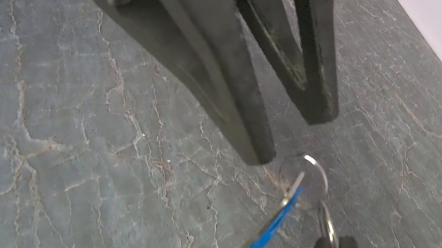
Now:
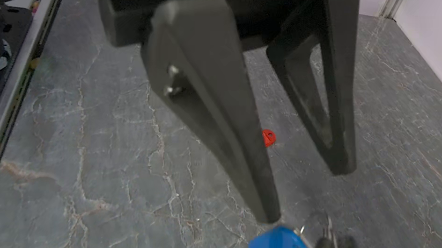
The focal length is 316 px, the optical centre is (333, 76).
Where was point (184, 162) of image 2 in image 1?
[149, 101]
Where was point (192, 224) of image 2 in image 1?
[162, 166]
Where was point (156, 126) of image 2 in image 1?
[113, 61]
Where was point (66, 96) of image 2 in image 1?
out of view
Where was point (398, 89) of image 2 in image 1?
[376, 34]
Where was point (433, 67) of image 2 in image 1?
[410, 15]
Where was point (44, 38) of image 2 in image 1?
out of view
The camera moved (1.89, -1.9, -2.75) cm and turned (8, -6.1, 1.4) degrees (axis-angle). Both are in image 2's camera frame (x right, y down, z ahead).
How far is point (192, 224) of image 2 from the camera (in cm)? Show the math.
Same point in image 1: (162, 166)
Lens distortion: small, but non-square pixels can throw off triangulation
Depth: about 31.5 cm
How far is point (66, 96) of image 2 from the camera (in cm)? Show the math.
Same point in image 1: out of view, so can't triangulate
Depth: about 36.3 cm
